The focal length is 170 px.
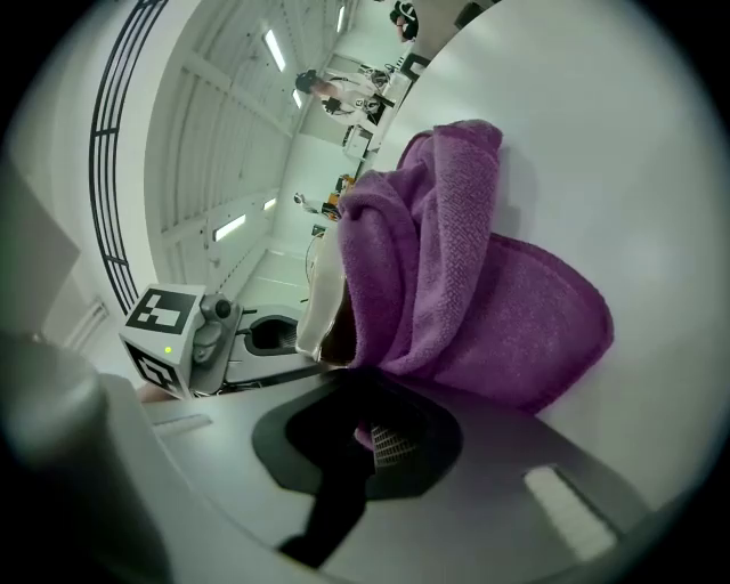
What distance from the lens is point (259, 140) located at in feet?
7.93

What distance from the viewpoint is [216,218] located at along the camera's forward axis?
2.21 m
